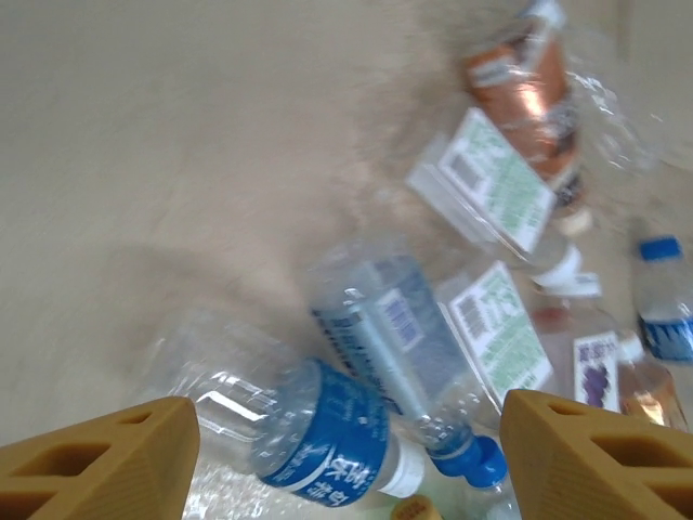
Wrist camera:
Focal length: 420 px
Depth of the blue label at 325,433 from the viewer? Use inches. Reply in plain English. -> Close to 7.7 in.
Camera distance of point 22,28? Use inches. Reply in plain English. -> The depth is 7.7 in.
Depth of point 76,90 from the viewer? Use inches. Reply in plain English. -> Roughly 8.1 in from the viewpoint.
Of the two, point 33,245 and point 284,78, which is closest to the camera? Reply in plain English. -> I'd say point 33,245.
